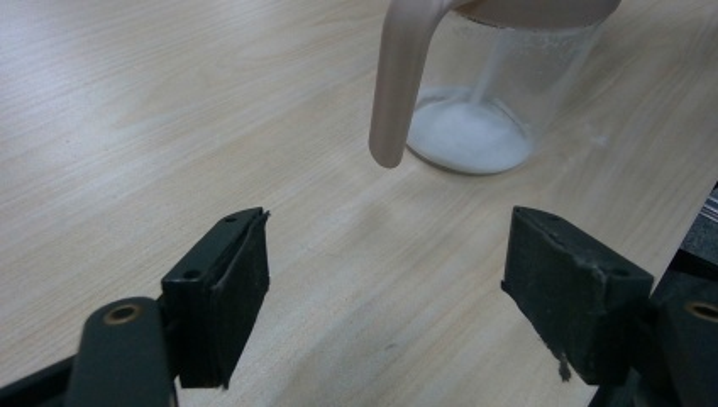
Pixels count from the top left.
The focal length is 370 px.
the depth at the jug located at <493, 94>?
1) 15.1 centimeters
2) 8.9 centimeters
1
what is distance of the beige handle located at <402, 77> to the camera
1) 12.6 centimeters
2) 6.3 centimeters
1
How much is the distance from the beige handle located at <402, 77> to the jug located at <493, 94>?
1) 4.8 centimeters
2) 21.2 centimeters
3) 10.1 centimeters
1
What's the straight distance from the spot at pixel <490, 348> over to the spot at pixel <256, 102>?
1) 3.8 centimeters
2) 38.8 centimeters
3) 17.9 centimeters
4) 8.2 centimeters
3
